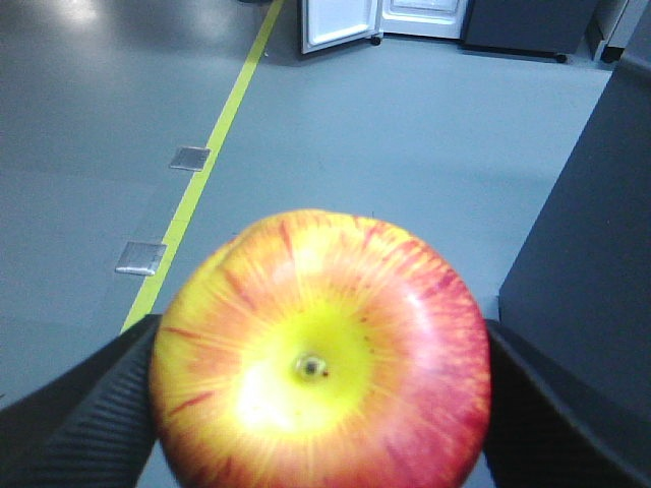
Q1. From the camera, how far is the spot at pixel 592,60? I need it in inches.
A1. ~88.4 inches

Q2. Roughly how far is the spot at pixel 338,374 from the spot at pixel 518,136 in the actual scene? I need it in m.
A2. ~1.982 meters

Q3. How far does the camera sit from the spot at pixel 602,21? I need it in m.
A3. ~2.232 meters

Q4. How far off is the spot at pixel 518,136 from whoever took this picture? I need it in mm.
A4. ~1902 millimeters

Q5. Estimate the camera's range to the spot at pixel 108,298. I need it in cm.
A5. ~142.8 centimeters

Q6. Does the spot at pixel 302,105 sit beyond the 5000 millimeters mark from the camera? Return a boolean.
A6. false

